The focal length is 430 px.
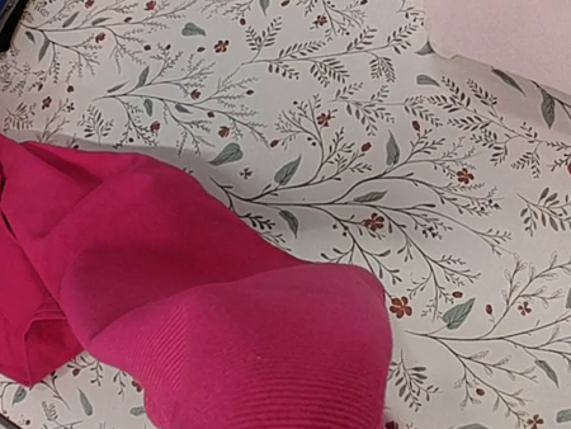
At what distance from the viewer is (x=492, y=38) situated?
0.302 meters

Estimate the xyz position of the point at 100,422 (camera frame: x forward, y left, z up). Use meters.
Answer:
(0.376, 0.185, -0.211)

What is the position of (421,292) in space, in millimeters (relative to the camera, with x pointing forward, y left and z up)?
(346, -114, -66)

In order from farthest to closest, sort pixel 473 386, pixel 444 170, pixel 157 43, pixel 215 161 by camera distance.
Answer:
pixel 157 43 > pixel 215 161 > pixel 444 170 > pixel 473 386

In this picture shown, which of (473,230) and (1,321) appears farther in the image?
(1,321)

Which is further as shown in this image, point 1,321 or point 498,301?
point 1,321

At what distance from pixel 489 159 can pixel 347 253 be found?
0.153m

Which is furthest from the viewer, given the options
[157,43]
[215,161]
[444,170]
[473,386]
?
[157,43]

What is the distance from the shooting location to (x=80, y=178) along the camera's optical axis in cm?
40.0

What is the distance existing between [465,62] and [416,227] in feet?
0.560

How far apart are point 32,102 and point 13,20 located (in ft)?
0.552

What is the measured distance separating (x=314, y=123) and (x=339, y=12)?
13.1 cm

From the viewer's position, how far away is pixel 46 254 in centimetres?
34.9

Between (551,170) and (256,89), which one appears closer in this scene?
(551,170)

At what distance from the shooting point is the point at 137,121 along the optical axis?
433mm

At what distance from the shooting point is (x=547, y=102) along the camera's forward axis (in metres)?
0.353

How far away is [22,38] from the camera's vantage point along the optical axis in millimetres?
509

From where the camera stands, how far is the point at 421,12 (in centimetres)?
39.6

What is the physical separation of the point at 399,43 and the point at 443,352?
0.290 metres

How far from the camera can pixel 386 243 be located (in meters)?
0.360

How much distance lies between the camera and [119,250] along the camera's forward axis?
336 mm

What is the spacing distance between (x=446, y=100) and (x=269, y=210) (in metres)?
0.192

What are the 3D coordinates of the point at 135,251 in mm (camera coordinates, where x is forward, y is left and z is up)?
(335, 121, -31)
